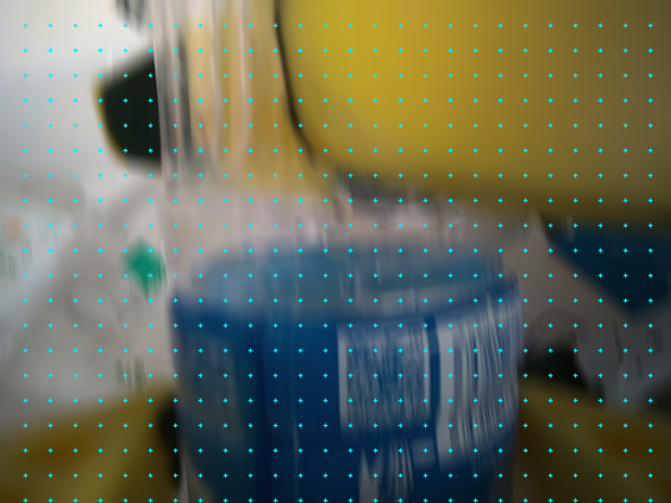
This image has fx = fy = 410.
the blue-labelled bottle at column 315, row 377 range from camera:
2 inches
